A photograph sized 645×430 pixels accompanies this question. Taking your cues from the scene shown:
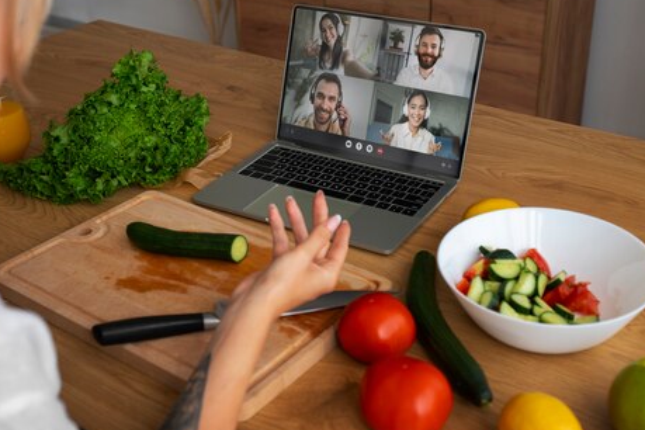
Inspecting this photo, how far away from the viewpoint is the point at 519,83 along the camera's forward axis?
319cm

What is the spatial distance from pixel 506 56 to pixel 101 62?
163 cm

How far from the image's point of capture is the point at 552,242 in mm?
1262

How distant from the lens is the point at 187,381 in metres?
1.03

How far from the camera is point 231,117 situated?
180cm

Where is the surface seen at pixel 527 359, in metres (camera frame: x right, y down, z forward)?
(0.26, 0.18, 1.09)

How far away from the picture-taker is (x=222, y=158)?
5.39 ft

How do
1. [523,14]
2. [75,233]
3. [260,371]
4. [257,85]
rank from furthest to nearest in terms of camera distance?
[523,14]
[257,85]
[75,233]
[260,371]

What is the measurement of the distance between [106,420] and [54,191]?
593 mm

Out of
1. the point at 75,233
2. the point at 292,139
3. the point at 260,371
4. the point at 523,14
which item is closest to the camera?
the point at 260,371

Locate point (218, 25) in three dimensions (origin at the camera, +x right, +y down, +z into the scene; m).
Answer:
(-0.55, -1.00, 4.55)

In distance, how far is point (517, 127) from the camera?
1.73 meters

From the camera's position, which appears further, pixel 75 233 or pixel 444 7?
pixel 444 7

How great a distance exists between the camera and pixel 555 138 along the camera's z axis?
5.47 feet

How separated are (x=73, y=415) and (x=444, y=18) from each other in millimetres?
2529

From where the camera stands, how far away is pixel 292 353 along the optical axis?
3.64ft

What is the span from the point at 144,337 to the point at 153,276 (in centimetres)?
17

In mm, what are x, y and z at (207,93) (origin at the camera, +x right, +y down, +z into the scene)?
(-258, -272, 1923)

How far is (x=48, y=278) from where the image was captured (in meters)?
1.27

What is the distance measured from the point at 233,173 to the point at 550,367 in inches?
28.1

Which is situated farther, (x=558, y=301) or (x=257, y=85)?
(x=257, y=85)

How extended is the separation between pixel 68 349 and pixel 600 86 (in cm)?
285

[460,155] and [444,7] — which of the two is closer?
[460,155]
